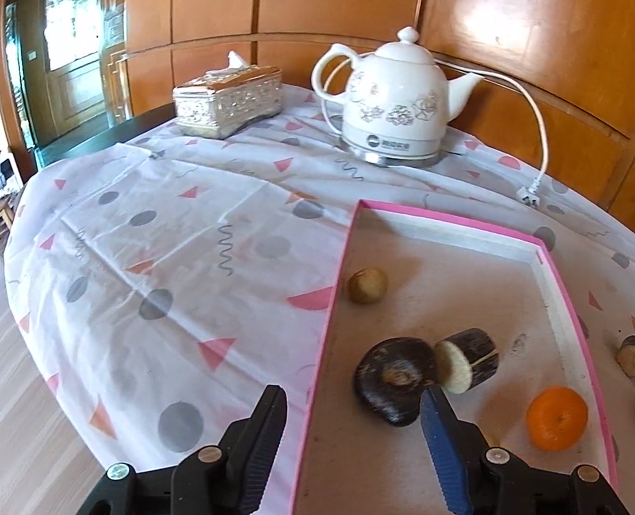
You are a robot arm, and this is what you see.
Which is farther from the spot the photo was taken from, the tissue box @ (229, 98) or the patterned tablecloth @ (156, 237)?

The tissue box.

Let me know the depth of the orange @ (557, 418). Give it in centimeters.

13 cm.

Is point (442, 190) set back farther from the camera than the small tan round fruit @ (368, 285)? Write 1 for yes and 0 for no.

1

Is point (616, 387) less than 40 cm out from the lens? Write 1 for yes and 0 for no.

1

depth from camera for point (567, 276)
Give it in centimeters.

27 cm.

Can you tell me whether point (534, 86) or point (185, 367) is closer to the camera?

Point (185, 367).

